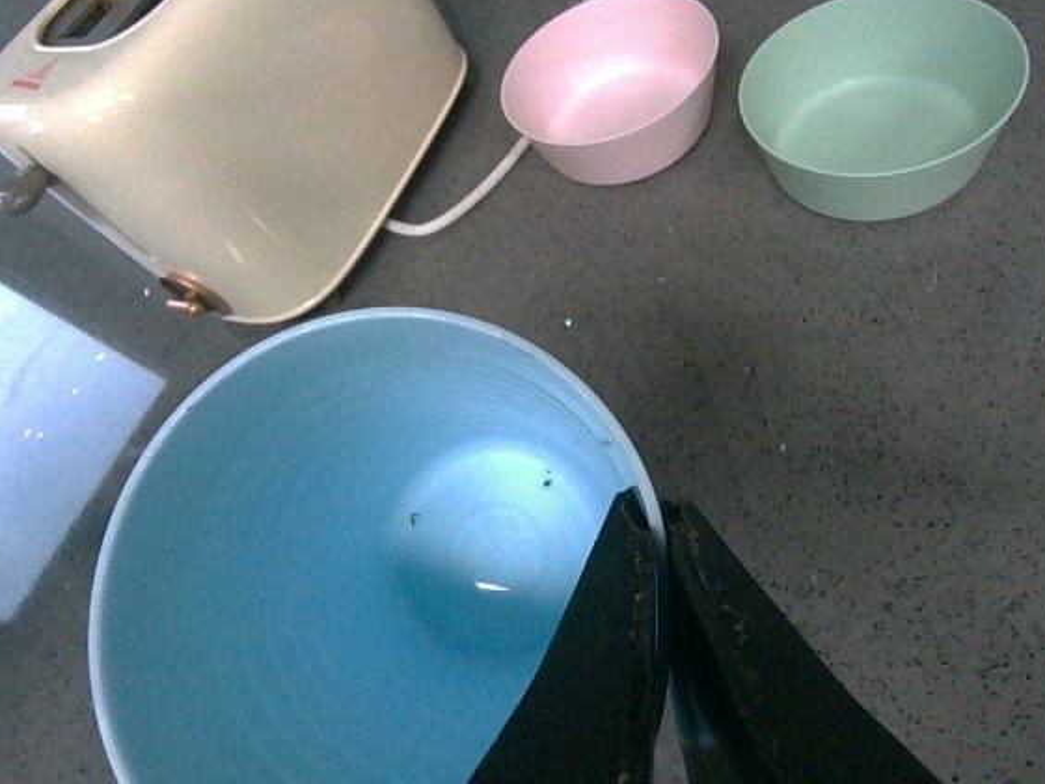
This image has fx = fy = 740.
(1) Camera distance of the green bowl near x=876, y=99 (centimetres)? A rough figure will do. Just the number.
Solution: 36
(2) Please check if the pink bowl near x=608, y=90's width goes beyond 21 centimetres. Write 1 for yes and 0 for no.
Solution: 0
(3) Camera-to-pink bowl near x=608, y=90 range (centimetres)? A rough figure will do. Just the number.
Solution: 43
